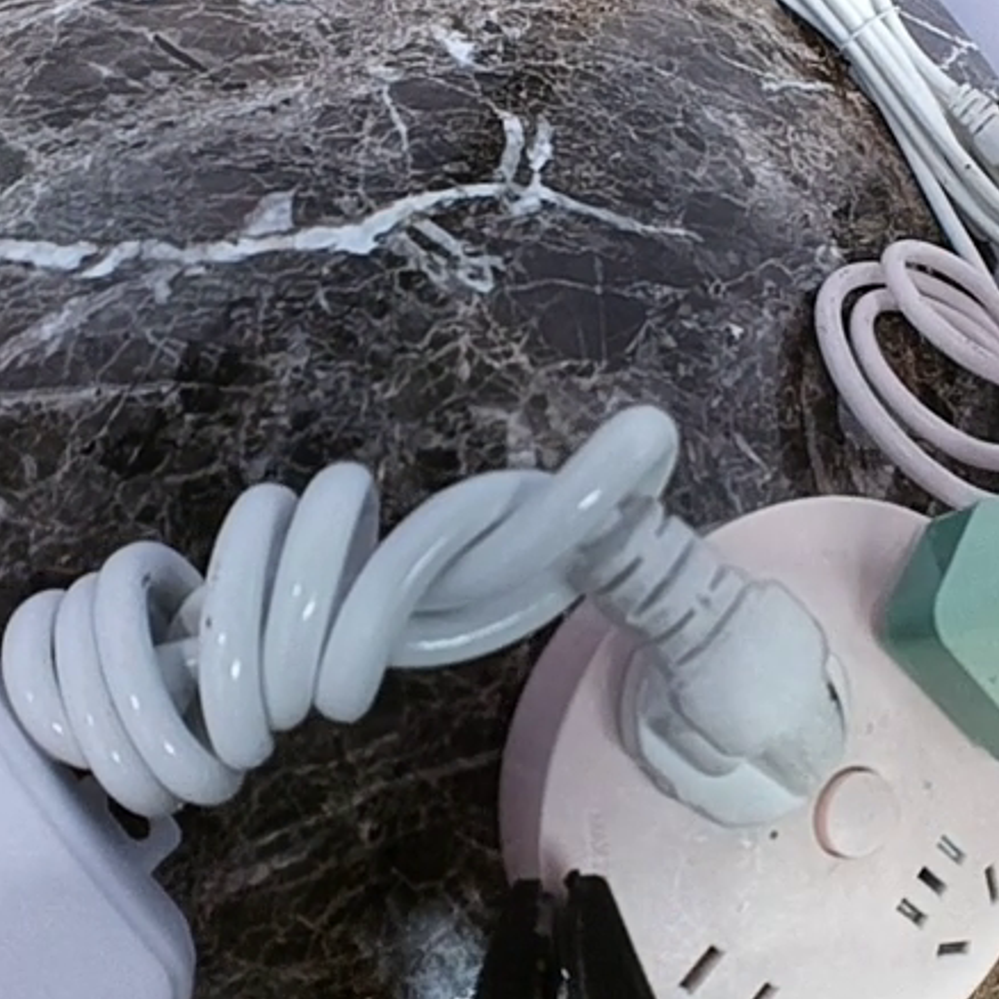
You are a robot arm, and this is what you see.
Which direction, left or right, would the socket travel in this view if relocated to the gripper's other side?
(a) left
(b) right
a
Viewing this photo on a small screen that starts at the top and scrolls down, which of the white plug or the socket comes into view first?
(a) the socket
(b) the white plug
b
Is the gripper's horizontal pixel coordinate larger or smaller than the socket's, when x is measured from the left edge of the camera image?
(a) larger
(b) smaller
b
